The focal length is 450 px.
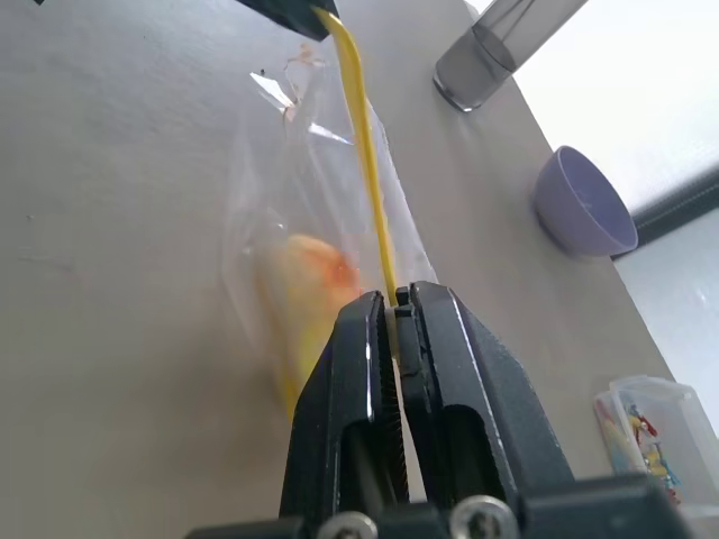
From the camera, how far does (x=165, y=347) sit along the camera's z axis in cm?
19.3

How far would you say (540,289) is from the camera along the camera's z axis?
442 mm

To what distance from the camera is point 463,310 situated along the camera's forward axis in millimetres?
78

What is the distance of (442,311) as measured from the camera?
0.077 meters

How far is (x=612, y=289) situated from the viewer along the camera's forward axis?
1.913 feet

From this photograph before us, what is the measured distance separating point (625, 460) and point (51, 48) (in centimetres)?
47.2

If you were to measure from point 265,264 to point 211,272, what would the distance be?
42 millimetres

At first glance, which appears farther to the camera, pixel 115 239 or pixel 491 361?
pixel 115 239

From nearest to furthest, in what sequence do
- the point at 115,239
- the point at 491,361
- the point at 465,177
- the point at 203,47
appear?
the point at 491,361
the point at 115,239
the point at 203,47
the point at 465,177

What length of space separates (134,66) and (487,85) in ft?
1.226

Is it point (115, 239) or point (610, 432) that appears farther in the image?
point (610, 432)

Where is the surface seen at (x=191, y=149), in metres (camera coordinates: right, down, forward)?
(-0.091, -0.066, 0.249)

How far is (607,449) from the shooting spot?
0.367m

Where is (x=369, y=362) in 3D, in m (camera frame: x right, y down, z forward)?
(0.002, 0.015, 0.070)

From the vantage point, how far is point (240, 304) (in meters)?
0.211

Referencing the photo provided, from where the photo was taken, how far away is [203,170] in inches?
9.79
